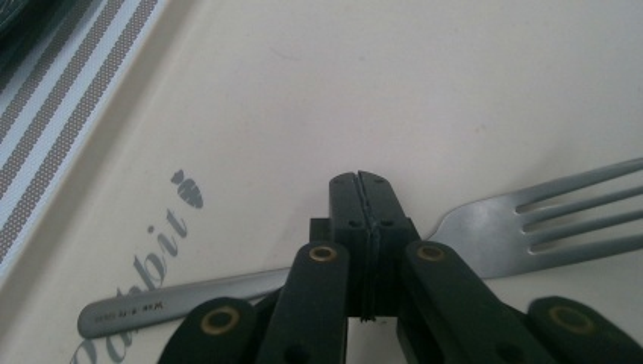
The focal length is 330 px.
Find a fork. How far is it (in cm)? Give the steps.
Position in the image: (483, 229)
Edges: (533, 187), (551, 267)
Span in pixels = sqrt((551 - 533)^2 + (267 - 187)^2) = 82 px
True span: about 2.4 cm
Depth = focal length * true span / span in pixels = 330 * 2.4 / 82 = 9.7 cm
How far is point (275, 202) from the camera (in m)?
0.121
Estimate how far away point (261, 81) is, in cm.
13.8
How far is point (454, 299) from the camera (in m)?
0.056
